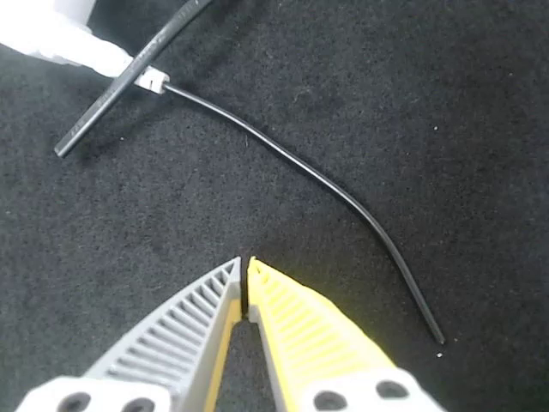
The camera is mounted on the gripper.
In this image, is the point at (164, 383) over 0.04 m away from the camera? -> Yep.
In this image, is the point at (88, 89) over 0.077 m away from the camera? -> Yep.
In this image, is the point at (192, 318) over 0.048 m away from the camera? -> Yep.
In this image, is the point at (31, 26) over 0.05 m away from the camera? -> Yep.
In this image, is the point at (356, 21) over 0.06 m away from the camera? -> Yep.
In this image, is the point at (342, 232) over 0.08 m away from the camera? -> Yep.
